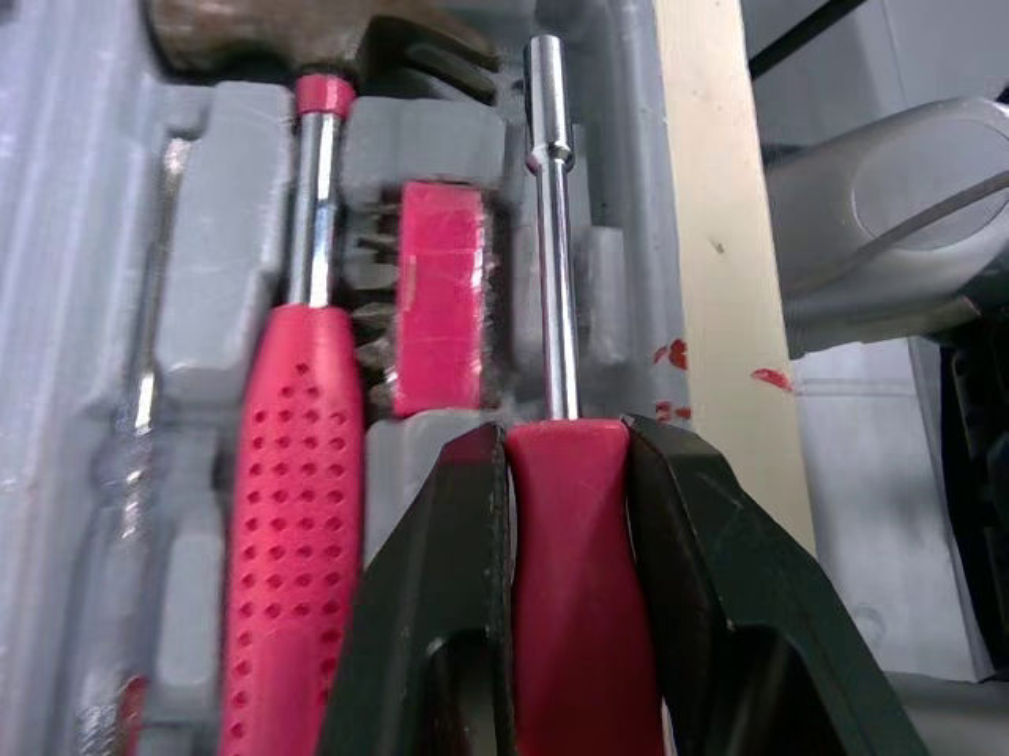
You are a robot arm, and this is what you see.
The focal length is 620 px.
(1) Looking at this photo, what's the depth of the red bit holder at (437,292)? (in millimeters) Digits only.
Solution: 118
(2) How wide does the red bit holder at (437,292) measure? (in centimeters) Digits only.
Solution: 1.7
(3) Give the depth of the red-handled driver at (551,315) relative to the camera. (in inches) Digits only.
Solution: 4.3
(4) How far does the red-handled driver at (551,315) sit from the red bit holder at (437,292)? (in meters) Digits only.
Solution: 0.024
